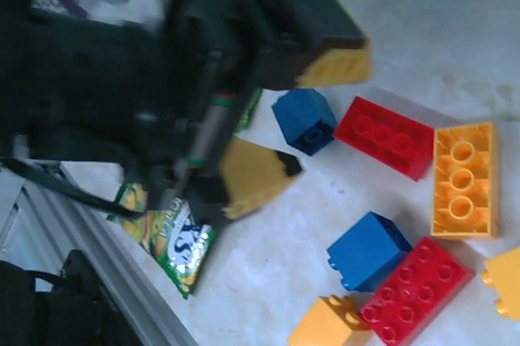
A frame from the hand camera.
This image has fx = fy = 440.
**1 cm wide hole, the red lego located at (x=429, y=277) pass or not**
No.

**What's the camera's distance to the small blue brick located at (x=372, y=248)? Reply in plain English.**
In camera coordinates, the small blue brick located at (x=372, y=248) has a depth of 26 cm.

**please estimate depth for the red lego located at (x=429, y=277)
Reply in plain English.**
The camera is separated from the red lego located at (x=429, y=277) by 25 cm.

